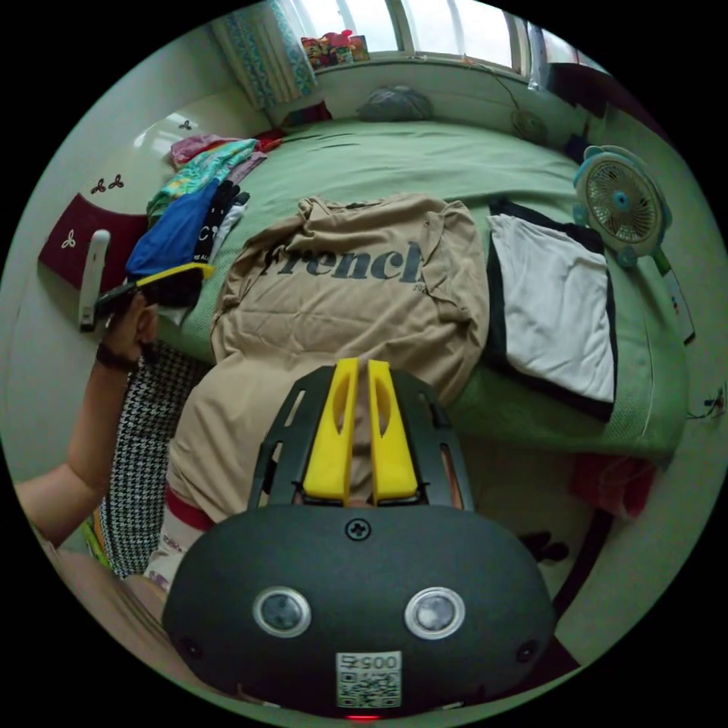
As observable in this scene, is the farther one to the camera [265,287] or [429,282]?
[265,287]

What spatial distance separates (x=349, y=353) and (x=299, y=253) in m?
0.311

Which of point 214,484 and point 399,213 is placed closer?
point 214,484

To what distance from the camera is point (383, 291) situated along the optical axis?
0.399 metres

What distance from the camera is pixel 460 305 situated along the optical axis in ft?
1.081

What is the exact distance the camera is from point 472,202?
1.369 feet

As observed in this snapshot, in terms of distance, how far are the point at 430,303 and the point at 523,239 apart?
0.282 metres

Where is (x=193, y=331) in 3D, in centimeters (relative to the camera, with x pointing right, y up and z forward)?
(-52.1, 11.4, 51.1)

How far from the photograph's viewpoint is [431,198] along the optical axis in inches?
16.48

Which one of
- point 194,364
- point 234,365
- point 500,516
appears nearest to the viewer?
point 234,365

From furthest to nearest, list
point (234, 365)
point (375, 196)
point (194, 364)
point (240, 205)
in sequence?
point (194, 364), point (240, 205), point (375, 196), point (234, 365)

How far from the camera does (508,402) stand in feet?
1.054

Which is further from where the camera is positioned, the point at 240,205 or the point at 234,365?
the point at 240,205

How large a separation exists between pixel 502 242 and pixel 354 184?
49.0cm

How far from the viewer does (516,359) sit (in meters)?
0.283

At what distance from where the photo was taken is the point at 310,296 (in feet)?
1.392

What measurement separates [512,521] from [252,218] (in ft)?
5.418

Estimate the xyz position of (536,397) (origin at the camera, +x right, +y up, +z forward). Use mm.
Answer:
(304, -50, 303)

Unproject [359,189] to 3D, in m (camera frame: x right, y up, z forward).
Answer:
(-0.018, 0.555, 0.516)

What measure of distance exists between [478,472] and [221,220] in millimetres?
1394

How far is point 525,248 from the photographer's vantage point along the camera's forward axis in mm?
333

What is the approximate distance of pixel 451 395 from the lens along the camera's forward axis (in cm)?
34.4

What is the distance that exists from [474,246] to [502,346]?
0.817 feet
